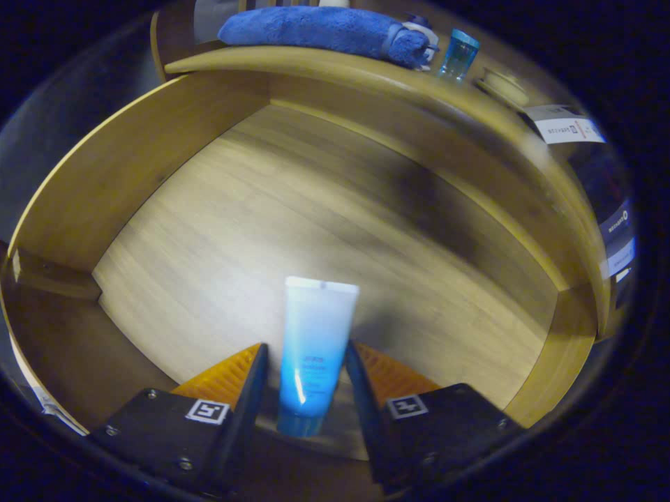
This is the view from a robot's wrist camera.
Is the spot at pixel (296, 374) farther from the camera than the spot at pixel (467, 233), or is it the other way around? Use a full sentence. Of the spot at pixel (296, 374) and the spot at pixel (467, 233), the more distant from the viewpoint is the spot at pixel (467, 233).
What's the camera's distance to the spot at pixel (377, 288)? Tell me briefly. The depth of the spot at pixel (377, 288) is 15.5 cm.
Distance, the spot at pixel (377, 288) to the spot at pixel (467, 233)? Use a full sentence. Going straight from the spot at pixel (377, 288) to the spot at pixel (467, 233) covers 10.3 cm.
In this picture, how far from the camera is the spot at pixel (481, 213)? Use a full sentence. The spot at pixel (481, 213) appears at a camera distance of 18.7 cm.
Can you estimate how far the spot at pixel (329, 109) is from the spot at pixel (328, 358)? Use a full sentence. Going straight from the spot at pixel (328, 358) to the spot at pixel (329, 109) covers 24.0 cm.
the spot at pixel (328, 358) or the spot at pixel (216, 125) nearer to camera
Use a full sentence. Between the spot at pixel (328, 358) and the spot at pixel (216, 125), the one more in the foreground is the spot at pixel (328, 358).
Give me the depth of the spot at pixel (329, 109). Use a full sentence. The camera sees the spot at pixel (329, 109) at a depth of 18.5 cm.
